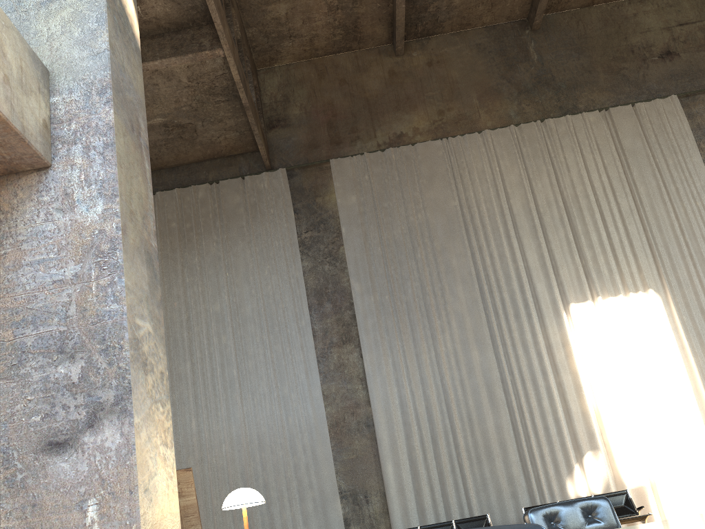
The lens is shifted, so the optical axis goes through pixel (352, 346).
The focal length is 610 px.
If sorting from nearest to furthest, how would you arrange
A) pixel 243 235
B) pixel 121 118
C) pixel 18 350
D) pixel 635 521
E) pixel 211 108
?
pixel 18 350 → pixel 121 118 → pixel 635 521 → pixel 211 108 → pixel 243 235

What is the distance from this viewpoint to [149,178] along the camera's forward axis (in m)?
4.23

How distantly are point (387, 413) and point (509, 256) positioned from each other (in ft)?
13.5

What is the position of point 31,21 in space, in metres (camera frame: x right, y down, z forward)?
(-2.11, -2.13, 3.98)

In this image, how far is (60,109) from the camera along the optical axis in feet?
12.4

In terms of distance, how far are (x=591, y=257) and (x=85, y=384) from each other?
11141 millimetres

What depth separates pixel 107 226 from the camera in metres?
3.51

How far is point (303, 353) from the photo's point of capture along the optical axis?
12.1 meters

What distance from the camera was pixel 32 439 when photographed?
10.4 ft

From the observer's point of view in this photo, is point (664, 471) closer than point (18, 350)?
No

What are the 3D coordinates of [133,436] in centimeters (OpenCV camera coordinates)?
(-114, 47, 316)

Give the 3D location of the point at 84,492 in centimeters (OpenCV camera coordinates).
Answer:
(-137, 75, 308)

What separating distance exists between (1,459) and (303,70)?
13067mm

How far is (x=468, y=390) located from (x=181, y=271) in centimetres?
637

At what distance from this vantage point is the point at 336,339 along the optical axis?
12245mm

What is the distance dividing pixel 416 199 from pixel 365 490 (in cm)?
611

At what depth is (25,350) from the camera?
3.33 metres

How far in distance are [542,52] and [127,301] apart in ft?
44.4

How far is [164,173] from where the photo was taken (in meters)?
13.6

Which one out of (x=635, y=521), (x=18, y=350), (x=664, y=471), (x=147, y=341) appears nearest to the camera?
(x=18, y=350)

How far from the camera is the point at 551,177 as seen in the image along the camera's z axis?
12.8 metres

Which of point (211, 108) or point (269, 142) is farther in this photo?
point (269, 142)

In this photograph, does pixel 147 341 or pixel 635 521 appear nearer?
pixel 147 341
